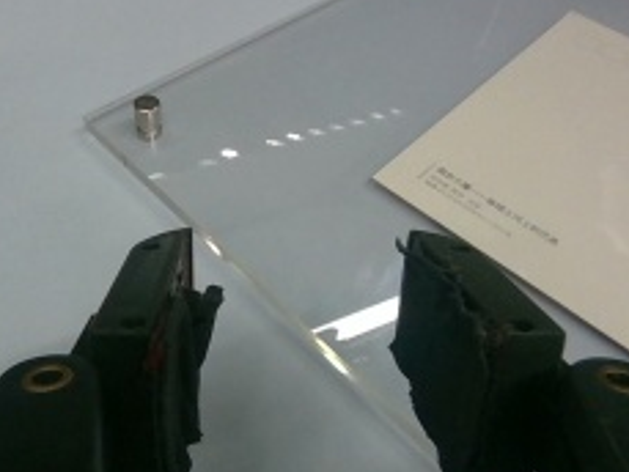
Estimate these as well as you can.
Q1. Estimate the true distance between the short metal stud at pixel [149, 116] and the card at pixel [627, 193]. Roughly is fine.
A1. approx. 15 centimetres

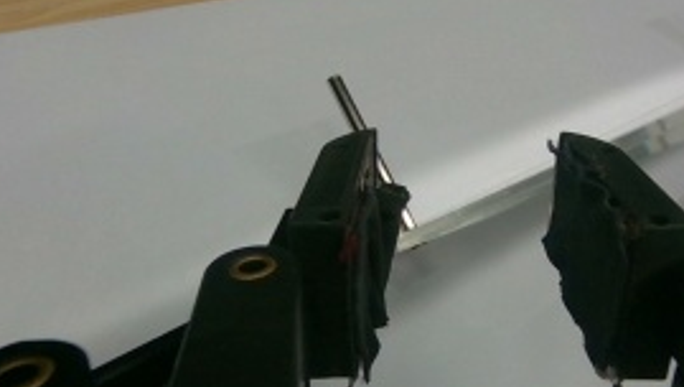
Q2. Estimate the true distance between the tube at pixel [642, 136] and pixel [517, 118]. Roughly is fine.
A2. approx. 7 centimetres

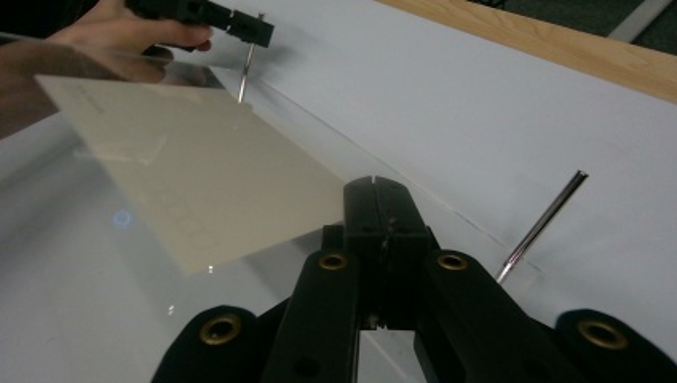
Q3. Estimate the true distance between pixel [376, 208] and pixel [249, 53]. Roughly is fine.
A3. approx. 33 centimetres

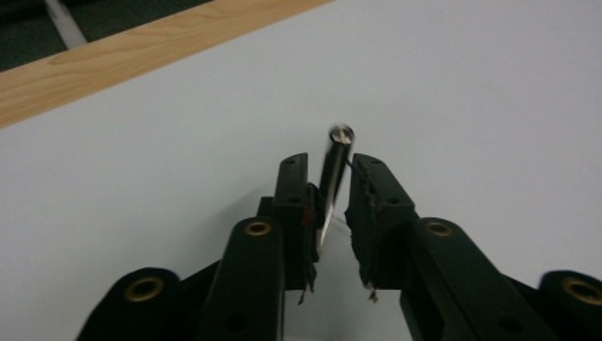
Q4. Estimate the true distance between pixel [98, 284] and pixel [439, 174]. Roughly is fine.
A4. approx. 16 centimetres

